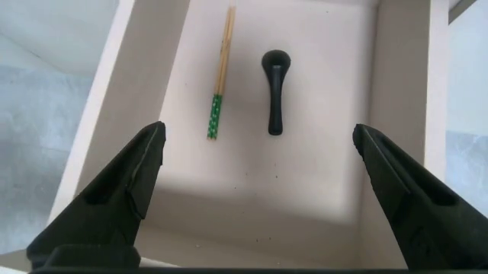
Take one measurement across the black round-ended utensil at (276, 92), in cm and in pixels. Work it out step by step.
Real span: about 13.2 cm
Edge pixels: (276, 49), (276, 135)
Span in pixels = 135 - 49 = 86 px
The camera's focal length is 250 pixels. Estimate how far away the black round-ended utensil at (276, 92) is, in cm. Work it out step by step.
Distance = focal length * real span / span in pixels = 250 * 13.2 / 86 = 38.4 cm
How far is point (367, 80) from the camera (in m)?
0.38
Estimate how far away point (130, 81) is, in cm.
30.3
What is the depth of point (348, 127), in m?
0.37
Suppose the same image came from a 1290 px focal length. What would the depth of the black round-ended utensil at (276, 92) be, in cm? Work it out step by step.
Distance = focal length * real span / span in pixels = 1290 * 13.2 / 86 = 198.0 cm
